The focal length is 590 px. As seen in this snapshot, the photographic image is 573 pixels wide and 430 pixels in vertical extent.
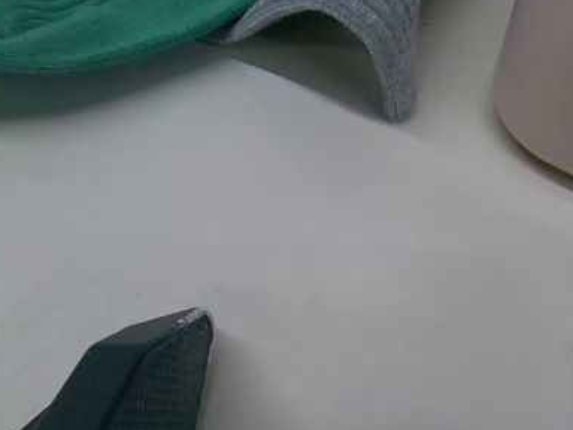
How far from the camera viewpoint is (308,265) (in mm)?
118

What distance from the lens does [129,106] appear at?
0.485 feet

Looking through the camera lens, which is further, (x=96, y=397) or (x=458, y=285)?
(x=458, y=285)

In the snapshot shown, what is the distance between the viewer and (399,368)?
103mm

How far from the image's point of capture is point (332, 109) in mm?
152

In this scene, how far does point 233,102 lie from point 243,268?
5.2cm

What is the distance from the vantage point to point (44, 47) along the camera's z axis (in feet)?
0.476

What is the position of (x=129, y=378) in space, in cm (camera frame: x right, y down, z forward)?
(-1.9, 2.0, 7.1)

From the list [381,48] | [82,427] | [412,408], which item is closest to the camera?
[82,427]

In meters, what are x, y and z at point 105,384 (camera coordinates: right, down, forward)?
(-0.021, 0.020, 0.070)

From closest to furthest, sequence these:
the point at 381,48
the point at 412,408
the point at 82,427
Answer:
the point at 82,427
the point at 412,408
the point at 381,48

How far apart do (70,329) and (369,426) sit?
56mm

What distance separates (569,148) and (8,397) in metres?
0.127

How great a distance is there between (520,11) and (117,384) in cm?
11.7

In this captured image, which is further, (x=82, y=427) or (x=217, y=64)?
(x=217, y=64)

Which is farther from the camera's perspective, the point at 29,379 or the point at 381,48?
the point at 381,48

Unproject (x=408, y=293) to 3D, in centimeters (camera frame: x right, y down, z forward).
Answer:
(2.4, 1.6, 11.4)

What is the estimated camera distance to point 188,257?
4.72 inches

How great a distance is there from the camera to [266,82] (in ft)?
0.519

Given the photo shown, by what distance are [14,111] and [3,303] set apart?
54 millimetres

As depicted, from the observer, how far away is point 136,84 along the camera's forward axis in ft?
0.511

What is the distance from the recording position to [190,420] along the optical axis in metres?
0.093

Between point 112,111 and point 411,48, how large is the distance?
75 millimetres
